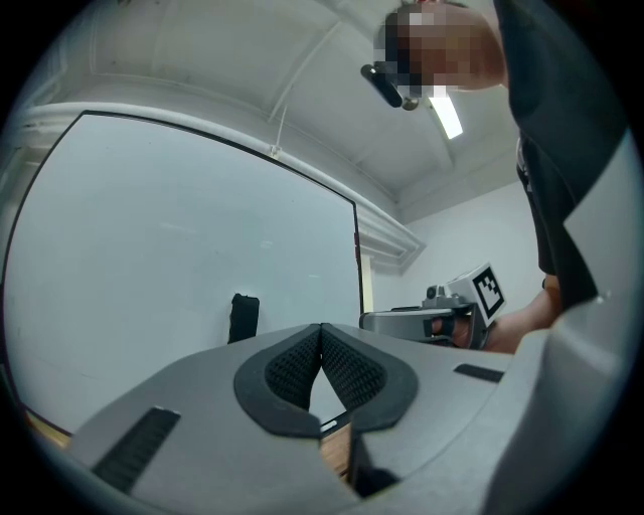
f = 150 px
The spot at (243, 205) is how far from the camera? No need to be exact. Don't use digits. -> Thirty-nine centimetres
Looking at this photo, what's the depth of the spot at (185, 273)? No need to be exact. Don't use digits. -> Twenty-seven centimetres
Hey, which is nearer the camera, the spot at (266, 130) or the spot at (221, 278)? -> The spot at (221, 278)
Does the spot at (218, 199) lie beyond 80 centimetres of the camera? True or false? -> False
